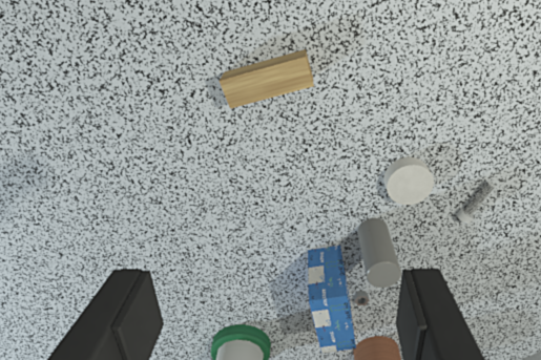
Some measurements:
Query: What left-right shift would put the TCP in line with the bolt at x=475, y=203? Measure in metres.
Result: Right 0.205 m
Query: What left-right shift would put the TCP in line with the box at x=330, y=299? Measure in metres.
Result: Right 0.027 m
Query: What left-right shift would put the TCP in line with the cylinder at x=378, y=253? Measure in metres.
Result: Right 0.081 m
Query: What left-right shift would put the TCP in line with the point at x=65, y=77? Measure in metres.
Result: Left 0.246 m
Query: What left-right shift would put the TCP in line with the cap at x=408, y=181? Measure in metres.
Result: Right 0.117 m
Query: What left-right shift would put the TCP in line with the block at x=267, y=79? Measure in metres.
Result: Left 0.036 m
